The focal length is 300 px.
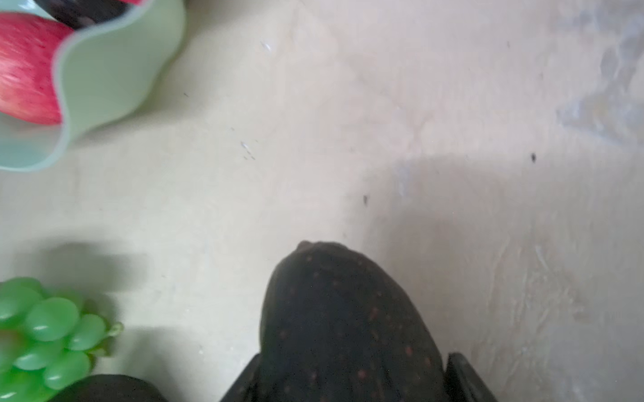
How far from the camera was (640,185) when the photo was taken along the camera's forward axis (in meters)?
0.101

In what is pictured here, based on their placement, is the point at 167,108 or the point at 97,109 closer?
the point at 97,109

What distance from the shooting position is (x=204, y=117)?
189mm

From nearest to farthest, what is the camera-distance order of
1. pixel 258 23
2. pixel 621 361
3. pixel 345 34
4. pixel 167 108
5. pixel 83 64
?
pixel 621 361, pixel 83 64, pixel 345 34, pixel 258 23, pixel 167 108

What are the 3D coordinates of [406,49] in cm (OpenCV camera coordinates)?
(4.1, -6.9, 14.3)

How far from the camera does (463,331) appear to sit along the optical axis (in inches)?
4.77

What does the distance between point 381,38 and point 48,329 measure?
0.211 metres

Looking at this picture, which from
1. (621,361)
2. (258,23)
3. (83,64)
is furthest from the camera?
(258,23)

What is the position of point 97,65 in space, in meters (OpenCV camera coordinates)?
(-0.092, -0.052, 0.139)

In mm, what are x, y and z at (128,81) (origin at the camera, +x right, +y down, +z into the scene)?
(-95, -56, 165)

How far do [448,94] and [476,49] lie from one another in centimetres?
2.2

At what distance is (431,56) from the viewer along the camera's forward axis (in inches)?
5.44

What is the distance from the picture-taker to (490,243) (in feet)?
0.395

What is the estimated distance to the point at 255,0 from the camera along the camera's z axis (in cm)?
18.2

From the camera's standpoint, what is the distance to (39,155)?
0.494 feet

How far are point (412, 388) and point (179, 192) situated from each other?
168 mm

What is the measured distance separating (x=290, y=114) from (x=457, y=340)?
13.0 centimetres

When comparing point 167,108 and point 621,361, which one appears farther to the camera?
point 167,108

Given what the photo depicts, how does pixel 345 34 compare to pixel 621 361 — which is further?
pixel 345 34

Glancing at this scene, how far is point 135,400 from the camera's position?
0.530 feet

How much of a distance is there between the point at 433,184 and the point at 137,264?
0.589 feet

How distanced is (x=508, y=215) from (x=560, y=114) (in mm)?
44

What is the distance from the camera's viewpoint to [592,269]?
0.105 metres
